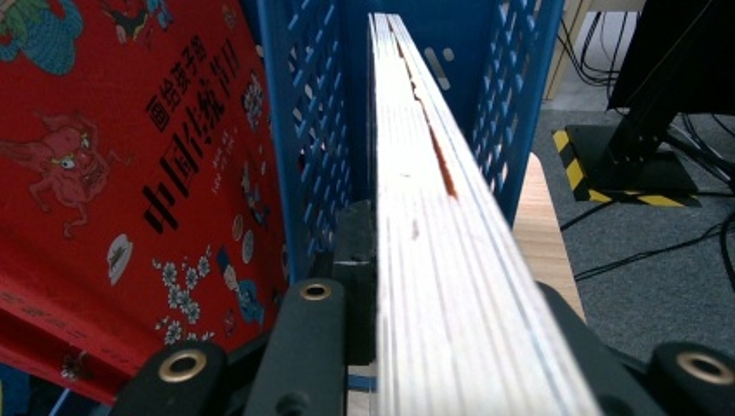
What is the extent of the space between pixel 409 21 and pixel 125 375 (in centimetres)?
20.9

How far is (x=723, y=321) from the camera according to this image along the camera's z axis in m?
0.861

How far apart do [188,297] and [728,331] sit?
3.818ft

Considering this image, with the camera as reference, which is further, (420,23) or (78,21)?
(420,23)

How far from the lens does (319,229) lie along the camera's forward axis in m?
0.190

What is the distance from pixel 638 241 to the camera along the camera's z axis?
1.008 metres

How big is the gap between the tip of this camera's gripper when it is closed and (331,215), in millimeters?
108

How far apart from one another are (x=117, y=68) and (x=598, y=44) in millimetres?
1765

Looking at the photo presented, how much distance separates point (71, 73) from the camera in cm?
8.6

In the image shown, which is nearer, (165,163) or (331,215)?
(165,163)

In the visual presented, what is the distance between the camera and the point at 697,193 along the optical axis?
1096mm

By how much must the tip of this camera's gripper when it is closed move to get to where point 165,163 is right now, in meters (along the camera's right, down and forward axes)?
(-0.071, -0.020, 0.004)

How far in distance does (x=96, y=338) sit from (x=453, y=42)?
0.688 ft

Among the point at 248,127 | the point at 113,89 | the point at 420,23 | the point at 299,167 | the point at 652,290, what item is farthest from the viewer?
the point at 652,290

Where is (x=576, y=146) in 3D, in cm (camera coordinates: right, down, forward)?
(68.6, -20.0, 122.4)

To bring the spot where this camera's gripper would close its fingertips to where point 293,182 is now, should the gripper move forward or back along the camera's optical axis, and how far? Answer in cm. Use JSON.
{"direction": "forward", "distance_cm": 3.3}

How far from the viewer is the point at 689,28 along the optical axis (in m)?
0.881

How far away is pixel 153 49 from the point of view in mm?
118

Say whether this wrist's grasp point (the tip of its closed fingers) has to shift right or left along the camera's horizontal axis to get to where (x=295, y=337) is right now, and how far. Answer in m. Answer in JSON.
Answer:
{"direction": "left", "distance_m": 0.021}

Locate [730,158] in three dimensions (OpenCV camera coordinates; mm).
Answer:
(1181, -159, 1213)

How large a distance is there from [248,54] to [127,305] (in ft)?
0.490

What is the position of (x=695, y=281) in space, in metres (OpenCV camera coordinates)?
(0.818, 0.184, 0.927)

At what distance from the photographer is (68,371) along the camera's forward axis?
10.8cm

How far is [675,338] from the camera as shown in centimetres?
83.8

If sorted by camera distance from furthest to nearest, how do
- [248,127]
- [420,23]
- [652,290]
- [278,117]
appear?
[652,290] → [420,23] → [248,127] → [278,117]

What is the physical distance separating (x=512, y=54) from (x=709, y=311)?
108.8 centimetres
